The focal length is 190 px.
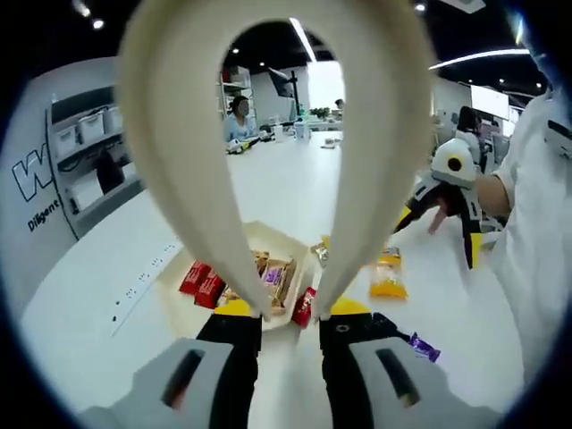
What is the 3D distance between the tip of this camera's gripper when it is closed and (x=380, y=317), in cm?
12.0

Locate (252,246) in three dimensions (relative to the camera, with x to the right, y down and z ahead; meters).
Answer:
(-0.059, 0.050, 0.290)

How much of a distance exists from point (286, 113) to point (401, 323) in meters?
4.448

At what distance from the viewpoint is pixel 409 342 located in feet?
0.412

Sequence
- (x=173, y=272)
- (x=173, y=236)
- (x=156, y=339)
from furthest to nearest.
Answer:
(x=173, y=236) > (x=173, y=272) > (x=156, y=339)

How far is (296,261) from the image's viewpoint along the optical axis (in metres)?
0.239

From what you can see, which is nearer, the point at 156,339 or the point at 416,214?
the point at 156,339

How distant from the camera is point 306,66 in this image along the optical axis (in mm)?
3607

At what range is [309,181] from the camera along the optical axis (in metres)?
0.531

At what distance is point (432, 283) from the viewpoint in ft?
0.614

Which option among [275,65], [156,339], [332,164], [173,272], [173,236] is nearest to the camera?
[156,339]

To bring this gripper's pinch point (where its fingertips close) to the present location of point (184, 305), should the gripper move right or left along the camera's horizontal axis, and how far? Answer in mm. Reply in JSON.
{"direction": "left", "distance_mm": 132}

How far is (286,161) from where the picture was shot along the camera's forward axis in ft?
2.513

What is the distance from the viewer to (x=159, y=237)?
0.351 m

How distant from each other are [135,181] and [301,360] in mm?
2317

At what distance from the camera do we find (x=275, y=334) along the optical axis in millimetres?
169

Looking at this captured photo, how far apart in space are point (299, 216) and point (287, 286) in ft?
0.608

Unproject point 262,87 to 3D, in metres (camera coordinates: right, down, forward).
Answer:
(-0.683, -3.113, 3.844)

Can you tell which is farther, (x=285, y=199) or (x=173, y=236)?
(x=285, y=199)

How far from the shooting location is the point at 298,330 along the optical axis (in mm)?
171

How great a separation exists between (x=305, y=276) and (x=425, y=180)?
24.6 cm

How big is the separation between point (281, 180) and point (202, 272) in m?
0.394

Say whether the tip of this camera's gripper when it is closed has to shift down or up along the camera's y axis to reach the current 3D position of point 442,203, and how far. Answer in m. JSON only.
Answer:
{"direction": "up", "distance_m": 0.069}

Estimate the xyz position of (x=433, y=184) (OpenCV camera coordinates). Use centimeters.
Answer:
(22.8, -4.7, 23.4)

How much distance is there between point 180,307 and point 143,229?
331 millimetres

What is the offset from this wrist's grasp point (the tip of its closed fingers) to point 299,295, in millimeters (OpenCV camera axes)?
(14, 47, 88)

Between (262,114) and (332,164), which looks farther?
(262,114)
